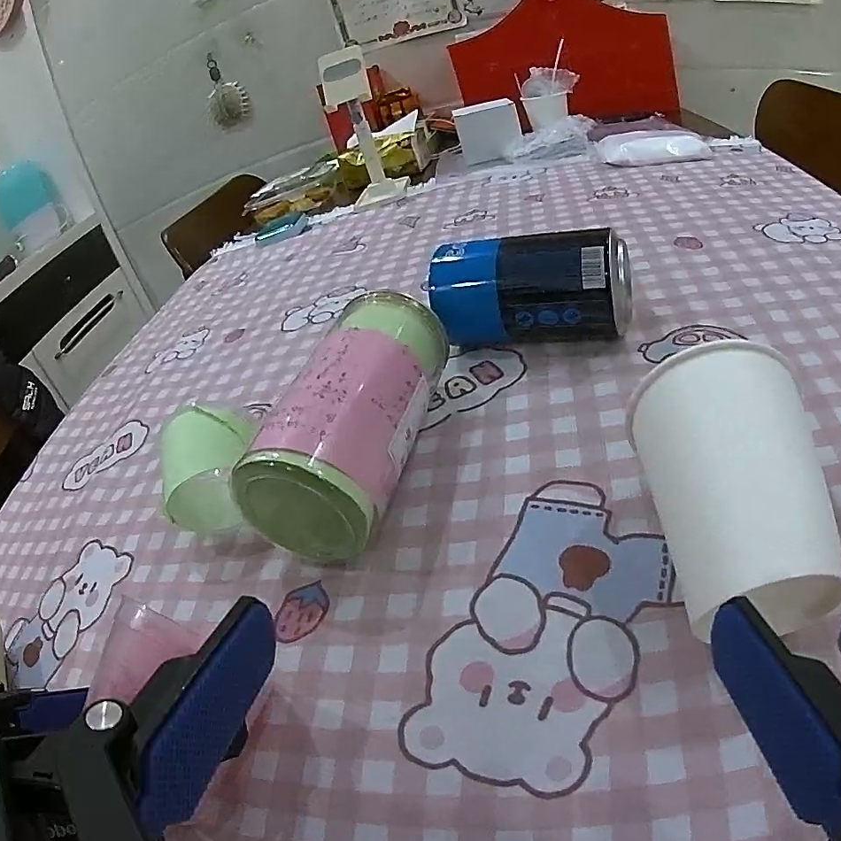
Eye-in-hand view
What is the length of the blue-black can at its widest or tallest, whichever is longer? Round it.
I make the blue-black can about 5 inches.
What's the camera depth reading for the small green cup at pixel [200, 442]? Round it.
Estimated at 10 inches.
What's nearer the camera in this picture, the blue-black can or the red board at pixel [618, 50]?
The blue-black can.
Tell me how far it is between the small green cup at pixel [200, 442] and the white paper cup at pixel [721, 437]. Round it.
9 inches or so.
